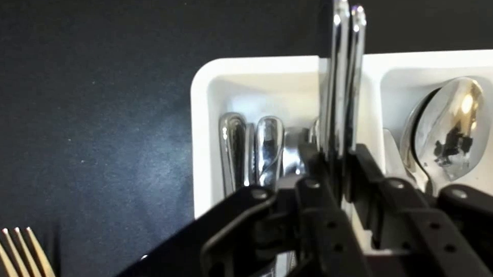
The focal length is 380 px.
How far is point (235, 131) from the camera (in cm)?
22.7
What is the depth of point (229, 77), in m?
0.204
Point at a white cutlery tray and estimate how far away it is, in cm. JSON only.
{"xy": [257, 87], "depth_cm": 22.4}
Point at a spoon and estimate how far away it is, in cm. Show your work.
Pixel: (453, 127)
Edge pixels: (416, 159), (492, 100)
Span in pixels = √((492 − 416)² + (159 − 100)²) = 96 px
True span ≈ 5.6 cm
Depth = focal length × true span / span in pixels = 380 × 5.6 / 96 = 22.2 cm
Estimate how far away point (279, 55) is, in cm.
24.9
